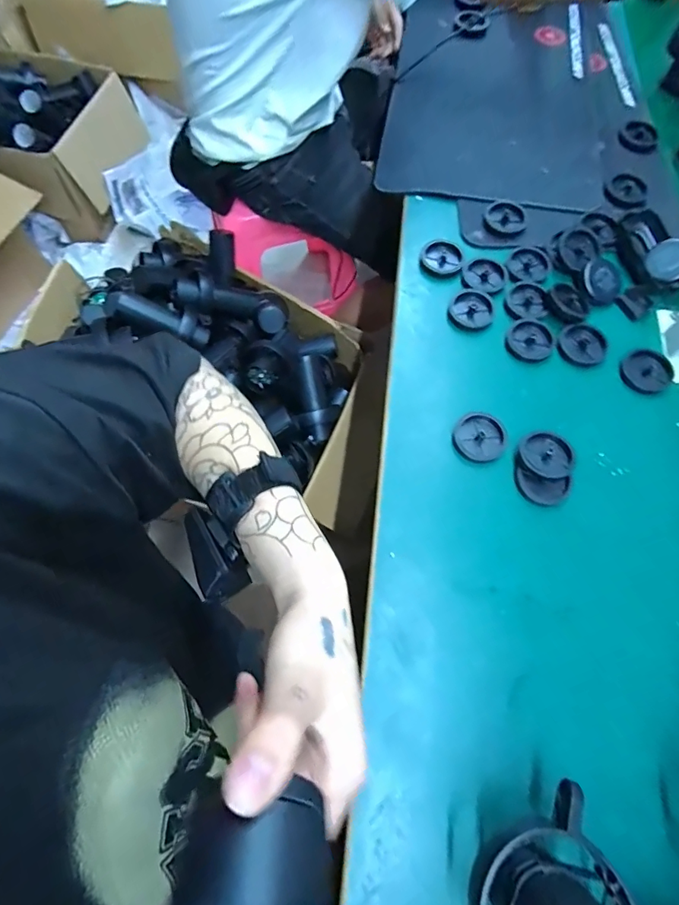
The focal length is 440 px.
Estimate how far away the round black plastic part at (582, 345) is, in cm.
49.6
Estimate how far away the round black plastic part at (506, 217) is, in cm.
56.7
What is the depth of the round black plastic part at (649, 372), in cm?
48.4
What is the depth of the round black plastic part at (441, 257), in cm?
54.1
